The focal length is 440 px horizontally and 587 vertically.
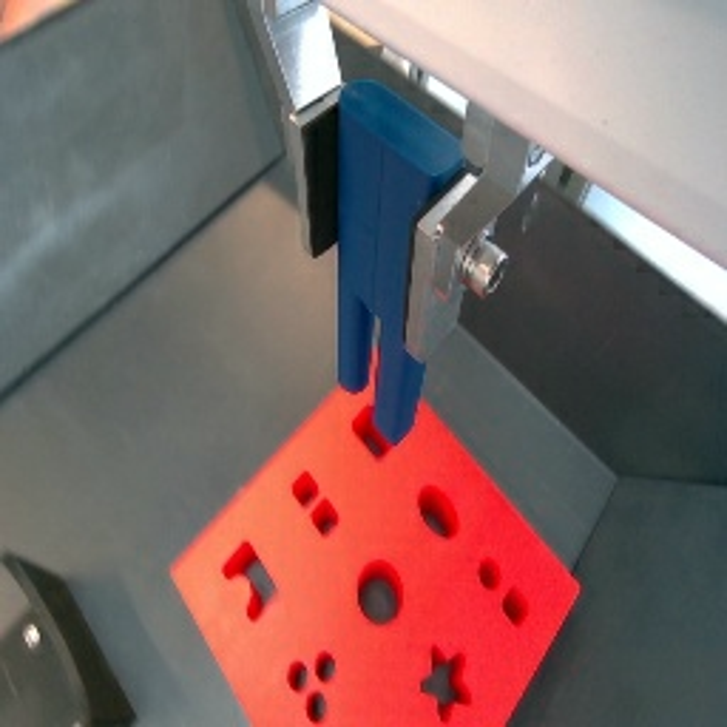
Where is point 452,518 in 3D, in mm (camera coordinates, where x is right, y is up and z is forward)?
(83, -98, 374)

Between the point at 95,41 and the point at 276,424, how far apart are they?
14.58 inches

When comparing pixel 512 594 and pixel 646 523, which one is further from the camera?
pixel 646 523

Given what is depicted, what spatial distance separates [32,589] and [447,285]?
371mm

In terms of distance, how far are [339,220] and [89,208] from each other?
1.459 ft

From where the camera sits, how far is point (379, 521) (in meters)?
0.36

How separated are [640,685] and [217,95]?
1.989ft

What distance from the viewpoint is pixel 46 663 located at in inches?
14.04

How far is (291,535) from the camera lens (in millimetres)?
357

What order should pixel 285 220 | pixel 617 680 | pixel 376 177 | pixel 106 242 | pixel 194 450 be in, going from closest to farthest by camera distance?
pixel 376 177 → pixel 617 680 → pixel 194 450 → pixel 106 242 → pixel 285 220

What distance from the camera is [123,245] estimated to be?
1.637 ft

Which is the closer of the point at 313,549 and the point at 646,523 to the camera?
the point at 313,549

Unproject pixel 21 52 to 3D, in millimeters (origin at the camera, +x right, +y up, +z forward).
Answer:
(-336, 235, 443)

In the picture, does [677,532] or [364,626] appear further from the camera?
[677,532]

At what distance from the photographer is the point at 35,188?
1.490 ft

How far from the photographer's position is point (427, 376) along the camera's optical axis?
47.0 cm

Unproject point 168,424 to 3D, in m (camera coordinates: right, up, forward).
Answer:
(-0.188, -0.046, 0.446)

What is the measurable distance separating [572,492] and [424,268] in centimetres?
38.4

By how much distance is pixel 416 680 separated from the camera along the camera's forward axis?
31.9cm

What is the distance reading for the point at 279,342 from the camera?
0.48m

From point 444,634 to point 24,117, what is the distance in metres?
0.54

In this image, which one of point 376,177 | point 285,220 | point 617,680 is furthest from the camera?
point 285,220

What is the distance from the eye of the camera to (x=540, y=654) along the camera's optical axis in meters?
0.33
